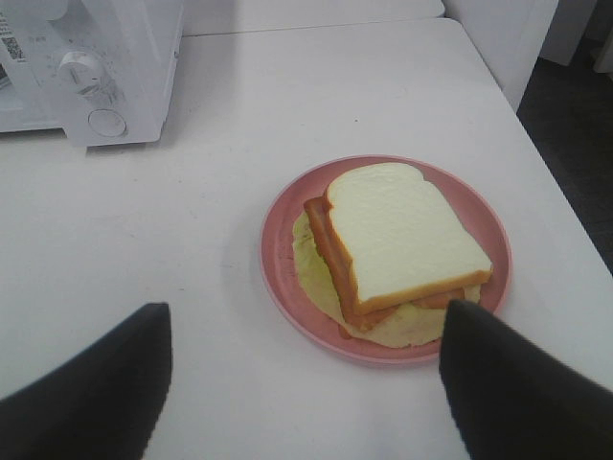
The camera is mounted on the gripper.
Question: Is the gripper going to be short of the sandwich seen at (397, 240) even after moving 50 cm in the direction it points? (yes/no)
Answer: No.

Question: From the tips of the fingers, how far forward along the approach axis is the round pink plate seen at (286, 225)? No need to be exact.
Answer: Roughly 30 cm.

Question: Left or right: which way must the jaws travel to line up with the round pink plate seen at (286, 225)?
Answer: Left.

